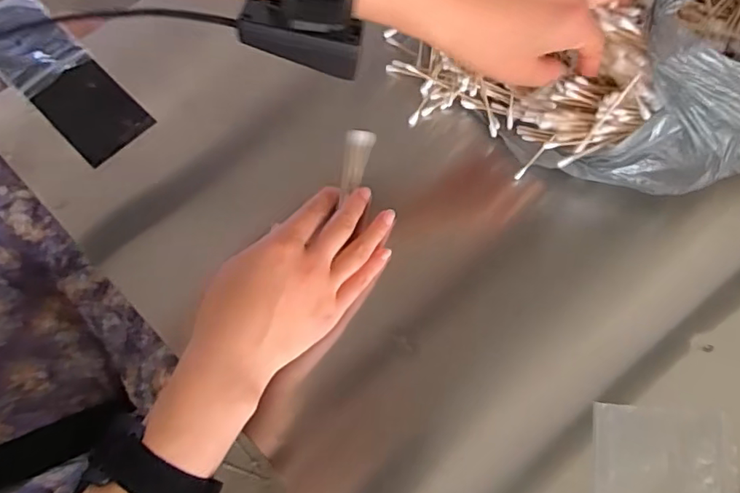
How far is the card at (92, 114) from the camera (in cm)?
43.8
